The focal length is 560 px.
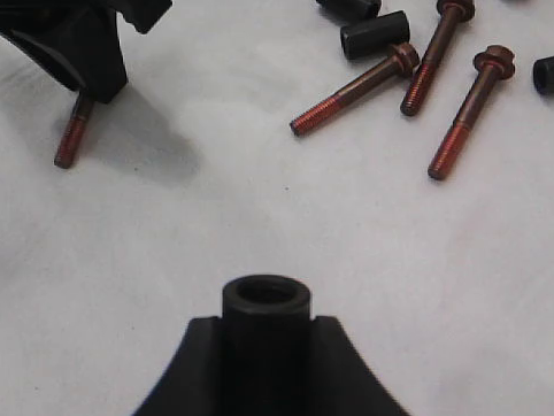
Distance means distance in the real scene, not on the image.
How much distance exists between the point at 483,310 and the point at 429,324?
2.4 centimetres

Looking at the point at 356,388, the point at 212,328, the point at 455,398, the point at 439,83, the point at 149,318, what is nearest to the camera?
the point at 356,388

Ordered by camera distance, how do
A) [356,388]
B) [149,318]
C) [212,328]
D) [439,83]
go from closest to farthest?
[356,388] < [212,328] < [149,318] < [439,83]

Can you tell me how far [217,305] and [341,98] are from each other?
0.121m

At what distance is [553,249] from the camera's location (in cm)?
25.7

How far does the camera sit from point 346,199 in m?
0.278

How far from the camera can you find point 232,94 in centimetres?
30.8

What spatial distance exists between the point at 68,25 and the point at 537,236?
0.230 m

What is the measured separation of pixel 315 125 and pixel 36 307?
167 mm

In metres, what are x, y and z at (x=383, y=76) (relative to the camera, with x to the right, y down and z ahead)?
(0.055, -0.068, 0.289)

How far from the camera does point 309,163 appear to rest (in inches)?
11.30

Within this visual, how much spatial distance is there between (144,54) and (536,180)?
0.725ft

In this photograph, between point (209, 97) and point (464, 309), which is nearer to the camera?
point (464, 309)

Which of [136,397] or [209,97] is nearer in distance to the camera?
[136,397]

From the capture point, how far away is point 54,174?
0.990 feet

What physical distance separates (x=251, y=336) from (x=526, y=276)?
189 millimetres

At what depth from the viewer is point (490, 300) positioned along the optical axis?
9.94 inches

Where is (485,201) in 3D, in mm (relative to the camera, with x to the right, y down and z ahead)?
(98, -3, 269)

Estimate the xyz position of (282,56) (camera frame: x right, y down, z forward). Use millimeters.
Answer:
(3, -85, 313)

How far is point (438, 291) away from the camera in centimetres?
25.6

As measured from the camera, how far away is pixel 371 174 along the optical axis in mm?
281

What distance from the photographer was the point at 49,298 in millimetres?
276

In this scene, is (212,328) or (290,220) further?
(290,220)
